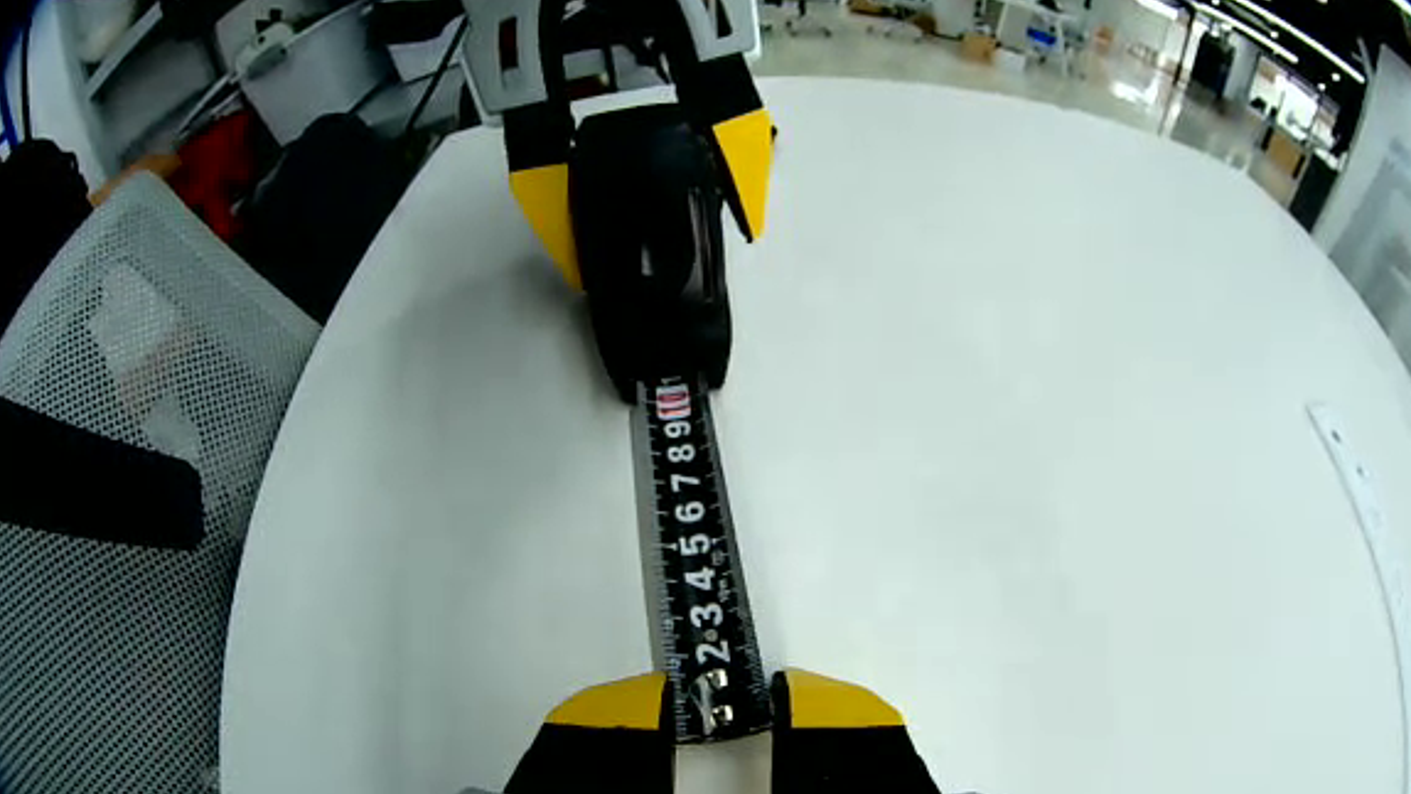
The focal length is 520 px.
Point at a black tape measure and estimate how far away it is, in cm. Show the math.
Pixel: (701, 615)
Edges: (648, 569), (735, 551)
Apparent size = √((735 − 648)² + (569 − 551)²) = 89 px
True size ≈ 2.4 cm
Depth = focal length × true size / apparent size = 520 × 2.4 / 89 = 14.0 cm
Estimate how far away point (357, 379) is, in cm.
20.8
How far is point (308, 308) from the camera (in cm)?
24.3
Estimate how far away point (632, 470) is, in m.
0.167
